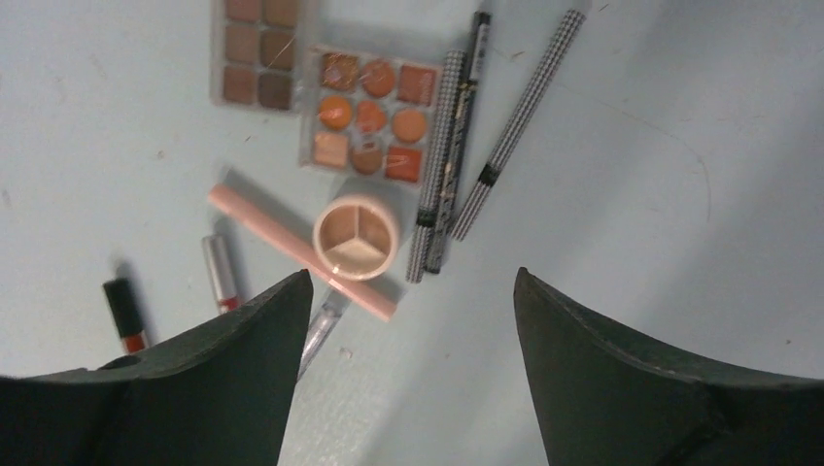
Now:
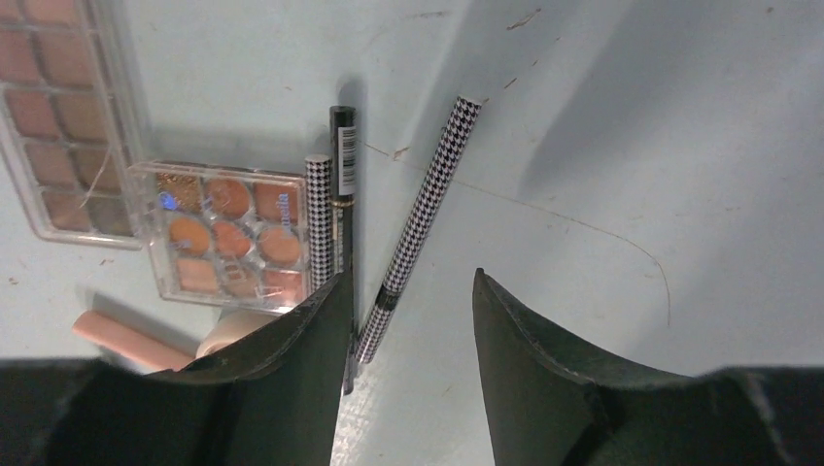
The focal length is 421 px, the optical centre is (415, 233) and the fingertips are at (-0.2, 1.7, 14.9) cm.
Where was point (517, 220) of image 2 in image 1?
[597, 117]
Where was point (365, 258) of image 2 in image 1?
[474, 141]
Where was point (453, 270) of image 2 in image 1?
[542, 158]
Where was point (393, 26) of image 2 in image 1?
out of view
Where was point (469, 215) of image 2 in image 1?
[561, 109]
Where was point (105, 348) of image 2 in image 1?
[232, 213]
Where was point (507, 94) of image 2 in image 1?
[600, 16]
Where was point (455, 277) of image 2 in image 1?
[542, 164]
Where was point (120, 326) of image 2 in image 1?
[242, 200]
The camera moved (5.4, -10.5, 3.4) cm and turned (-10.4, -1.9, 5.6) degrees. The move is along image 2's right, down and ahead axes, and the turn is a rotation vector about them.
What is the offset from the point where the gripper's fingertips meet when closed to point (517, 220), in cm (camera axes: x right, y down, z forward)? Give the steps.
In image 1: (597, 117)
Lens distortion: small
With the camera's turn undone = (597, 117) rotated by (10.4, 1.9, -5.6) degrees = (611, 7)
Parallax in y = 7 - 220 = -213 px
Pixels from centre = 7 - 233 = -226 px
Depth = (focal length · move down - pixels from centre · move ahead) / parallax = (421 · (-10.5) - (-226) · 3.4) / (-213) = (-4420.5 - (-768.4)) / (-213) = -3652.1 / (-213) = 17.1 cm
Right of the camera = (x - centre x) · depth / focal length = (517 - 415) · 17.1 / 421 = 4.1 cm
Down from the camera = (y - centre y) · depth / focal length = (220 - 233) · 17.1 / 421 = -0.5 cm
From the fingertips = (right, down, depth) - fingertips = (4.1, -0.5, 17.1) - (-0.2, 1.7, 14.9) = (4.3, -2.2, 2.2) cm
Between the fingers? no
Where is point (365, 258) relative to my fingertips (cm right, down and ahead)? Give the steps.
In image 1: (474, 141)
Lens distortion: small
With the camera's turn undone = (474, 141) rotated by (10.4, 1.9, -5.6) degrees = (479, 50)
Parallax in y = 50 - 258 = -208 px
Pixels from centre = 50 - 233 = -183 px
Depth = (focal length · move down - pixels from centre · move ahead) / parallax = (421 · (-10.5) - (-183) · 3.4) / (-208) = (-4420.5 - (-622.2)) / (-208) = -3798.3 / (-208) = 18.3 cm
Right of the camera = (x - centre x) · depth / focal length = (365 - 415) · 18.3 / 421 = -2.2 cm
Down from the camera = (y - centre y) · depth / focal length = (258 - 233) · 18.3 / 421 = 1.1 cm
From the fingertips = (right, down, depth) - fingertips = (-2.2, 1.1, 18.3) - (-0.2, 1.7, 14.9) = (-2.0, -0.6, 3.4) cm
Between the fingers? no
